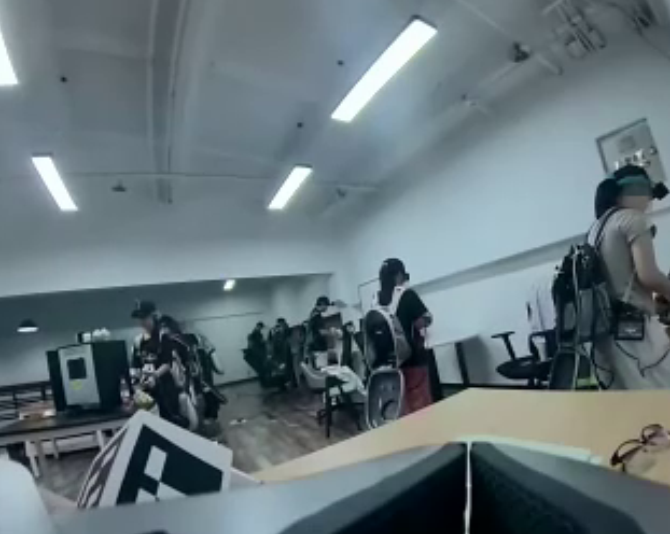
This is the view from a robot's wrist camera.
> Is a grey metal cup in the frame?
No
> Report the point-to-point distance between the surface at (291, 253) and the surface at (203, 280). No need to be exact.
Estimated: 1.5 m.
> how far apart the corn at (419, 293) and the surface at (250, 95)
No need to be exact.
No corn in view, so I can't say.
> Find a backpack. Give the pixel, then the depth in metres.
(580, 276), 1.0 m
